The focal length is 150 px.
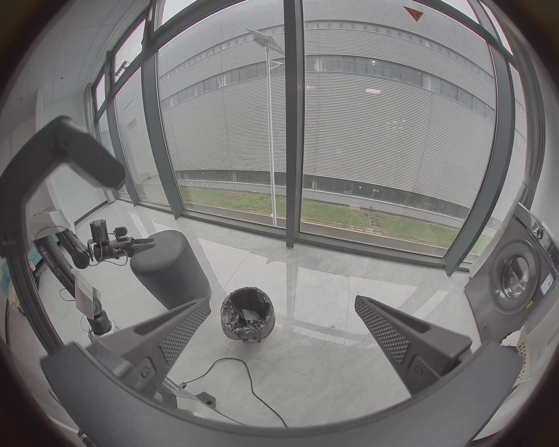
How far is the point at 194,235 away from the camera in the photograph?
141.0 cm

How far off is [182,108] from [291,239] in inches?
58.22

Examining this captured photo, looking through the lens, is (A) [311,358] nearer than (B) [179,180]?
Yes

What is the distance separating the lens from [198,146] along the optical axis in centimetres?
114.0

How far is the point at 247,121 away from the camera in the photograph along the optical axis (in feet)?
2.96

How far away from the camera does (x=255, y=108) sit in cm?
83.6

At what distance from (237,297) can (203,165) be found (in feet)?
3.83

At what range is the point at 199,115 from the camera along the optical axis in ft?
3.20

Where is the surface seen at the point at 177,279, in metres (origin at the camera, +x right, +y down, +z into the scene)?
(-0.458, 0.250, 0.573)

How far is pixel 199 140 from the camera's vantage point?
1104 millimetres

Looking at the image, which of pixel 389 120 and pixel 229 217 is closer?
pixel 389 120

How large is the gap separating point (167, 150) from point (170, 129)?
241mm

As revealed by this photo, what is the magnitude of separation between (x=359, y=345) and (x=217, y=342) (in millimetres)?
744

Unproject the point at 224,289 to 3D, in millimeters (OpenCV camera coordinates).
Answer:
(-364, 440, 930)

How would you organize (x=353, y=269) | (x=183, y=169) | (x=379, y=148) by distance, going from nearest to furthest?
(x=379, y=148), (x=353, y=269), (x=183, y=169)

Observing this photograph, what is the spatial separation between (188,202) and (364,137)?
184.3 cm

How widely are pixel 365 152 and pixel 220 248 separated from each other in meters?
1.31

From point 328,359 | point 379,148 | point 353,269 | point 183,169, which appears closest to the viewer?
point 328,359

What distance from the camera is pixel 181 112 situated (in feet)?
3.30

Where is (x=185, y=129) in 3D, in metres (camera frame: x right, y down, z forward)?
(-0.851, -0.849, 1.089)

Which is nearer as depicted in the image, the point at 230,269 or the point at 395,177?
the point at 395,177

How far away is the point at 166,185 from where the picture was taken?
1.41m

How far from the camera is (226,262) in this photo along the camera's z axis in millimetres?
1132
